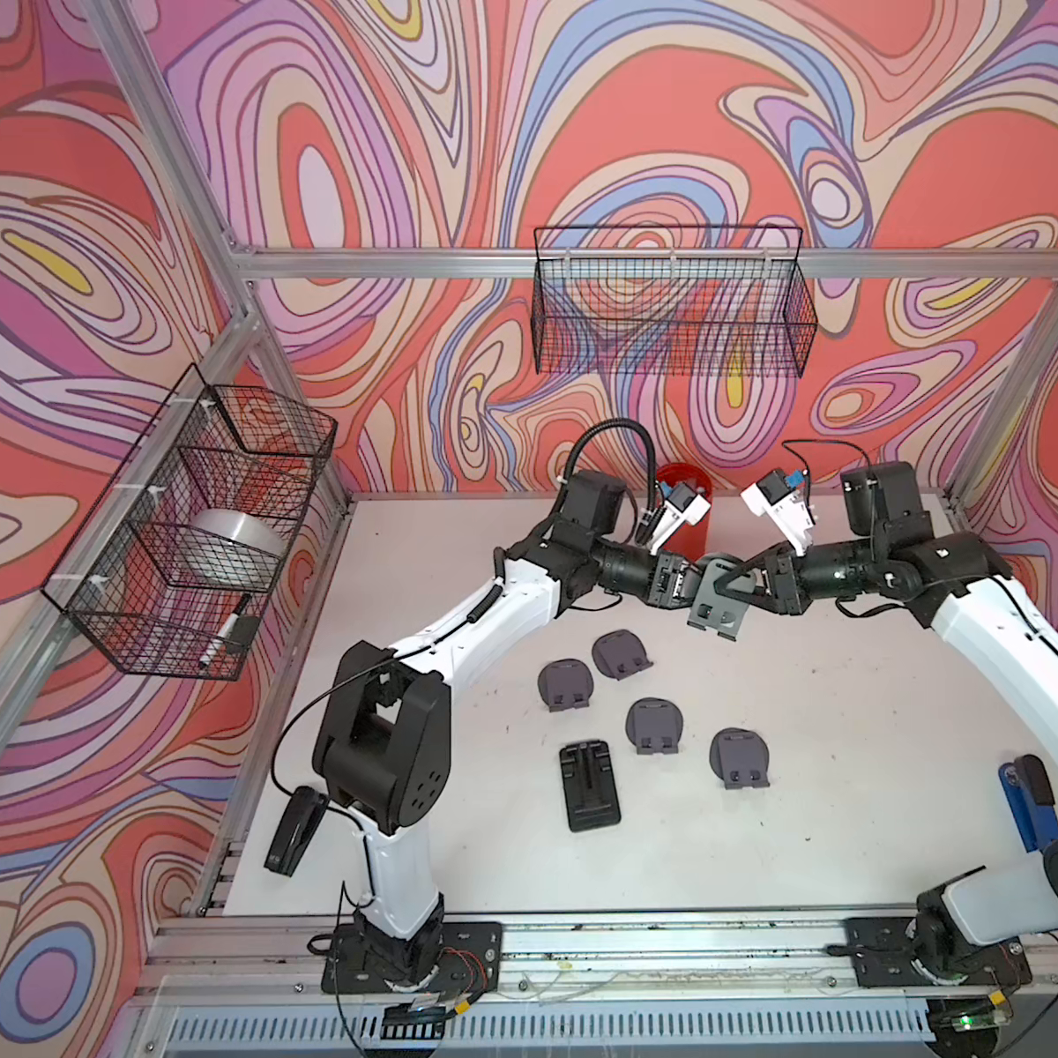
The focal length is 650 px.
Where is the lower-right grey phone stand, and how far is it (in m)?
(739, 758), 0.894 m
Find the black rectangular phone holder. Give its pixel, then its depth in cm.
(590, 786), 85.4 cm
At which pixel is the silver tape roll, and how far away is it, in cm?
(219, 548), 70.8 cm
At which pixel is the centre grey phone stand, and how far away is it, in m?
(654, 726), 0.924 m
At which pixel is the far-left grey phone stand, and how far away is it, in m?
(566, 684), 0.969 m
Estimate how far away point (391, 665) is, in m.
0.511
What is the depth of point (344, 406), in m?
1.109
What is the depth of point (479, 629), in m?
0.554
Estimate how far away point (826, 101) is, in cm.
79.3
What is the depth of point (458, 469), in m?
1.216
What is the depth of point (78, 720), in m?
0.676
